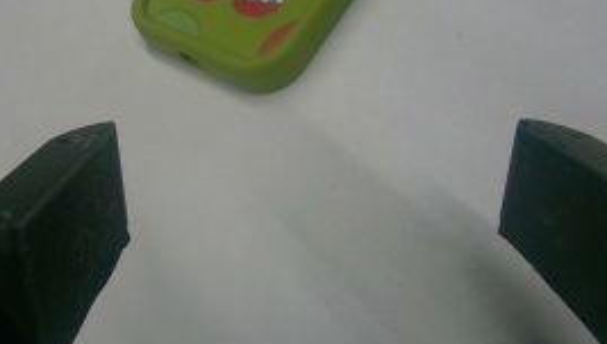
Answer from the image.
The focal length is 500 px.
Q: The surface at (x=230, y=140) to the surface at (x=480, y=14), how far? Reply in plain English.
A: Between the surface at (x=230, y=140) and the surface at (x=480, y=14), the distance is 86 mm.
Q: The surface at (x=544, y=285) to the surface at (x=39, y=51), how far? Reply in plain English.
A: Between the surface at (x=544, y=285) and the surface at (x=39, y=51), the distance is 207 mm.
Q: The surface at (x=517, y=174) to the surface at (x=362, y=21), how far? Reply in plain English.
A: Between the surface at (x=517, y=174) and the surface at (x=362, y=21), the distance is 87 mm.
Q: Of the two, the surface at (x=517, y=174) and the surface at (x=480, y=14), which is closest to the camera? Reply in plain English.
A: Between the surface at (x=480, y=14) and the surface at (x=517, y=174), the nearer to the camera turns out to be the surface at (x=517, y=174).
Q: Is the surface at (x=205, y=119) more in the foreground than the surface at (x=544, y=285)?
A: no
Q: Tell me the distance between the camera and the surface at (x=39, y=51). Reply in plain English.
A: Relative to the camera, the surface at (x=39, y=51) sits at a depth of 207 mm.
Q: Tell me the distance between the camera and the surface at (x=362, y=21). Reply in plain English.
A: In this image, the depth of the surface at (x=362, y=21) is roughly 163 mm.
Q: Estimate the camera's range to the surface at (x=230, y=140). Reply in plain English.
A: The surface at (x=230, y=140) has a depth from the camera of 158 mm.
